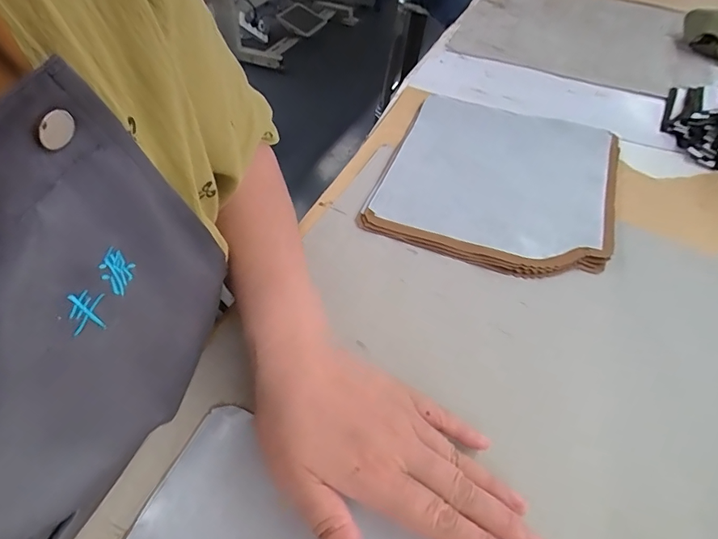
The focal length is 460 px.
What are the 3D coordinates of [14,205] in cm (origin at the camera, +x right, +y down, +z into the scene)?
(-11.7, -2.2, 15.5)

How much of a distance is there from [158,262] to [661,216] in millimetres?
505

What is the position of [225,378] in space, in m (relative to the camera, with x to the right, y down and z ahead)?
(-0.088, 0.072, 0.300)

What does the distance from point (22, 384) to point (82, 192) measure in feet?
0.24

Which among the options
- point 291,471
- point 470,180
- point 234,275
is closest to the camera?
point 291,471

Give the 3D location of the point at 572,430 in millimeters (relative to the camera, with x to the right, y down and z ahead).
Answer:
(145, 109, 310)

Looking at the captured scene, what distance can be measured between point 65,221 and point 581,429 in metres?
0.32

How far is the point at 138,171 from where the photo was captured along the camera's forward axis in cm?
19.5

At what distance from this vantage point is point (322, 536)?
0.727ft

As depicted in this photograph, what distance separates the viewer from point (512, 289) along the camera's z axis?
14.79 inches

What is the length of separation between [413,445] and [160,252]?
165 millimetres

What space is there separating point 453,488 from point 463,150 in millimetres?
350

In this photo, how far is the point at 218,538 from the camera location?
243 mm

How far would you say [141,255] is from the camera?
0.20 meters

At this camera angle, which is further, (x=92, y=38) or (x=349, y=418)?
(x=349, y=418)

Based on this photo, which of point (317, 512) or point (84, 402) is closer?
point (84, 402)

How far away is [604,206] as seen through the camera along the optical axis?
43.2 centimetres

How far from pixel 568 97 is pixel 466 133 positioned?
0.19 meters

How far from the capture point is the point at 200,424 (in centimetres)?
28.6

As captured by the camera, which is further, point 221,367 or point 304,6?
point 304,6

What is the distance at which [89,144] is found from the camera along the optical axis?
17.5cm

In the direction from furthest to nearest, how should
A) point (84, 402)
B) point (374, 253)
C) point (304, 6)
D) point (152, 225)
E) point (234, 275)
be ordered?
point (304, 6)
point (374, 253)
point (234, 275)
point (152, 225)
point (84, 402)

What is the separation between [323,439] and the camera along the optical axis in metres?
0.23
